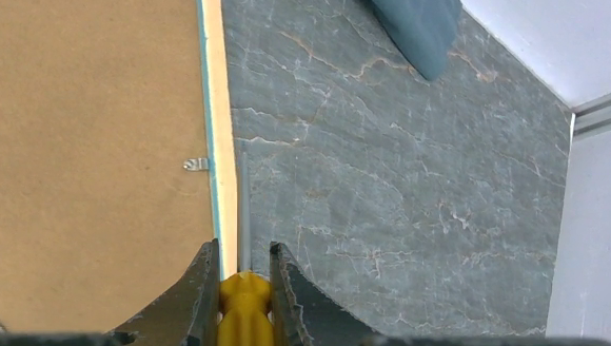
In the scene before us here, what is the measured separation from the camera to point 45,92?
0.814ft

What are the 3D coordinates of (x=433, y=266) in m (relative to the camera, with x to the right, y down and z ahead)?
(0.104, 0.077, 0.385)

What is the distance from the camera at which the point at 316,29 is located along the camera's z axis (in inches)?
15.23

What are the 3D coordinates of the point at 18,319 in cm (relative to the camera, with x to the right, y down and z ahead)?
(-14.6, 7.4, 21.2)

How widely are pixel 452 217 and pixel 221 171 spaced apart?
0.221 m

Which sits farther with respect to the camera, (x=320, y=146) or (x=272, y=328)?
(x=320, y=146)

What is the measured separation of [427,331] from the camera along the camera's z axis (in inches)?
14.26

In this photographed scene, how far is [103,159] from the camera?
255 millimetres

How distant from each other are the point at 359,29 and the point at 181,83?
0.612 ft

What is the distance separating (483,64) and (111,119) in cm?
38.7

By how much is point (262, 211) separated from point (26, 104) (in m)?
0.159

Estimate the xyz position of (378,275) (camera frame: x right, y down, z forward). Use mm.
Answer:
(55, 79, 351)

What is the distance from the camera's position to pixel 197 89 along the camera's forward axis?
0.301 m

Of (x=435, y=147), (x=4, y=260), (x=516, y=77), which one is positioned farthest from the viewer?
(x=516, y=77)

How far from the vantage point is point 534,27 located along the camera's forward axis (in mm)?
532

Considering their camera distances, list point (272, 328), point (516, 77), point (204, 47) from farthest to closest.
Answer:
point (516, 77), point (204, 47), point (272, 328)

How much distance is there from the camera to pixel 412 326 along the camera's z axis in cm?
35.6

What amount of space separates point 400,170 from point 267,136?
0.414 feet

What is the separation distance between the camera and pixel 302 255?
0.320m

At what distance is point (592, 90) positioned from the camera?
0.572 metres

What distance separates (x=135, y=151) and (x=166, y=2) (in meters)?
0.110

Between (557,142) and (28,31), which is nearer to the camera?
(28,31)
